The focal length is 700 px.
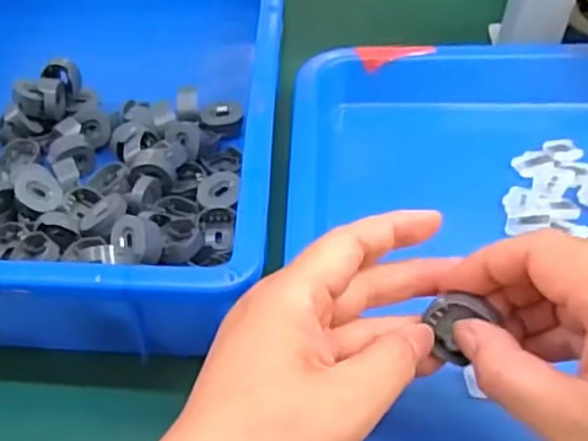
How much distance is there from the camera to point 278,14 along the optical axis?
458 mm

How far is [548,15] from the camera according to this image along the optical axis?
1.639ft

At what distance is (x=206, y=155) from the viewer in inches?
17.10

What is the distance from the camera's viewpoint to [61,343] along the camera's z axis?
0.334 m

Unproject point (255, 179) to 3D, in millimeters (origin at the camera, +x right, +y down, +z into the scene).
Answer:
(-20, -19, 344)

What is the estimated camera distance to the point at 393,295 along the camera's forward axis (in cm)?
29.9

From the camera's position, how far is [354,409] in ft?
0.792

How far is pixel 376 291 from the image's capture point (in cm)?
29.6

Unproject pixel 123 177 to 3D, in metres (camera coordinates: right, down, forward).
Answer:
(-0.103, -0.026, 0.412)

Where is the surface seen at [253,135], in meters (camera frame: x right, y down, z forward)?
(-0.022, -0.042, 0.360)

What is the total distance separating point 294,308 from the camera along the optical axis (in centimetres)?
25.0

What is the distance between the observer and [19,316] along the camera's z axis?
32.1 cm
